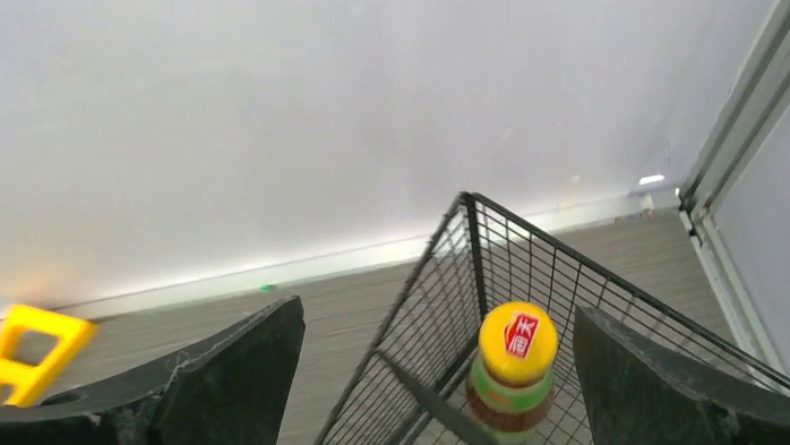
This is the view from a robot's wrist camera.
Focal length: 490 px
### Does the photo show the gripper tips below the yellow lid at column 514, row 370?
no

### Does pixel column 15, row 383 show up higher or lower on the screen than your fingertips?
lower

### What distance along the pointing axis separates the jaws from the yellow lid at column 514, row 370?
about 0.013 metres

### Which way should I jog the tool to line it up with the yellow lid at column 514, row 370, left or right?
right

